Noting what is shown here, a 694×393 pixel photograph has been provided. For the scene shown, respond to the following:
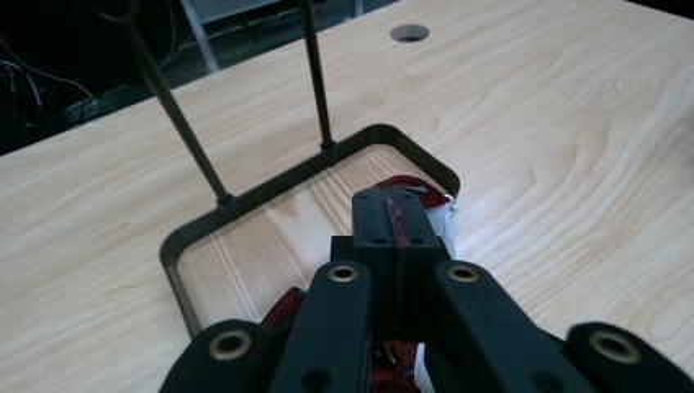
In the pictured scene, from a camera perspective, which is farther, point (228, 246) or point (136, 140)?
point (136, 140)

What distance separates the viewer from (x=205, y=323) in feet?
0.73

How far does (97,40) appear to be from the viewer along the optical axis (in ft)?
4.22

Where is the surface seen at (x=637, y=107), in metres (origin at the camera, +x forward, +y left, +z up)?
(0.323, -0.266, 0.082)

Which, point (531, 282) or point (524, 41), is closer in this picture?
point (531, 282)

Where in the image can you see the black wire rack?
(306,176)

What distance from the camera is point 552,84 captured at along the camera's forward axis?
0.36 meters

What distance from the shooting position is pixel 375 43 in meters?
0.44

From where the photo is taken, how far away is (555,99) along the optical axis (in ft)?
1.12

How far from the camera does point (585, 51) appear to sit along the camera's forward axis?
387 mm

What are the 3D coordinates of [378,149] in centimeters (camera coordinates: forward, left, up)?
(30.5, -2.7, 4.0)

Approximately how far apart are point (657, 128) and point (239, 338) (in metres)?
0.39

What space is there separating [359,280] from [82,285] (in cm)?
27.7

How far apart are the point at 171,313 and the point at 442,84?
323mm

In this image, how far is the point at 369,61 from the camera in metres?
0.41

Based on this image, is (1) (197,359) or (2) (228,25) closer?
(1) (197,359)

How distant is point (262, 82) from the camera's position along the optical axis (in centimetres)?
40.5

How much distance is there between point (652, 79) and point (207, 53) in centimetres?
148.8
